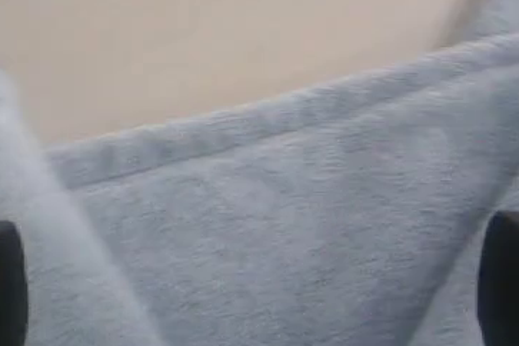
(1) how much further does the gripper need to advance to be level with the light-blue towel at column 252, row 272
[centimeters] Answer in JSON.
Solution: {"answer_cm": 13.8}
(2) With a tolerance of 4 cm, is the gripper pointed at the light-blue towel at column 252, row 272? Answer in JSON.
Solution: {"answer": false}
